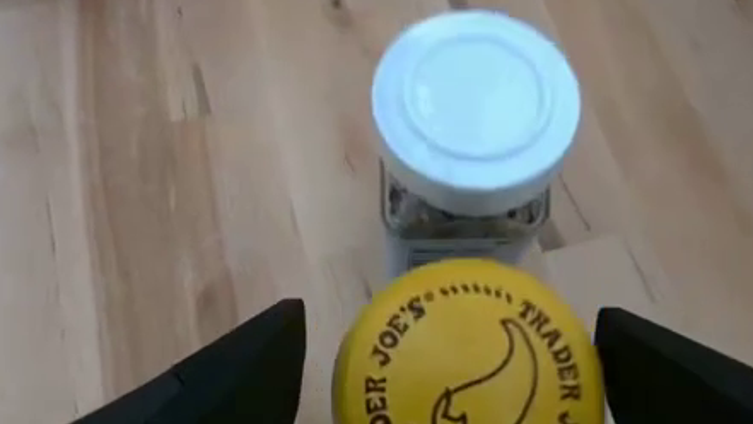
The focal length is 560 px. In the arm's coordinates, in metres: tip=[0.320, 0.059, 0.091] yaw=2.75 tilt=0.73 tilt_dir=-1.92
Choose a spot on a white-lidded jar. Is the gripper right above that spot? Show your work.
White-lidded jar: at (475, 106)
Spot straight below the gripper: (455, 327)
Error right in the picture: about 0.004 m
Error up in the picture: about 0.045 m
Picture right, in the arm's axes = (cos(yaw), sin(yaw)) = (cos(2.75), sin(2.75)) = (-0.924, 0.382)
Picture up, in the arm's axes = (-sin(yaw), cos(yaw)) = (-0.382, -0.924)
Move = error right * picture right + error up * picture up = 0.004 * (-0.924, 0.382) + 0.045 * (-0.382, -0.924) = (-0.021, -0.040) m
Goal = tip + move = (0.320, 0.059) + (-0.021, -0.040) = (0.299, 0.019) m
Distance to move = sqrt((-0.021)^2 + (-0.040)^2) = 0.045 m
Lined up (within 0.02 m)? 0.045 >= 0.02, so no
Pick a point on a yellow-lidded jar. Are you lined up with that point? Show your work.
Yellow-lidded jar: at (470, 392)
Spot straight below the gripper: (455, 327)
Error right in the picture: about 0.001 m
Error up in the picture: about -0.014 m
Picture right, in the arm's axes = (cos(yaw), sin(yaw)) = (cos(2.75), sin(2.75)) = (-0.924, 0.382)
Picture up, in the arm's axes = (-sin(yaw), cos(yaw)) = (-0.382, -0.924)
Move = error right * picture right + error up * picture up = 0.001 * (-0.924, 0.382) + (-0.014) * (-0.382, -0.924) = (0.004, 0.013) m
Goal = tip + move = (0.320, 0.059) + (0.004, 0.013) = (0.324, 0.072) m
Distance to move = sqrt(0.004^2 + 0.013^2) = 0.014 m
Lined up (within 0.02 m)? 0.014 < 0.02, so yes
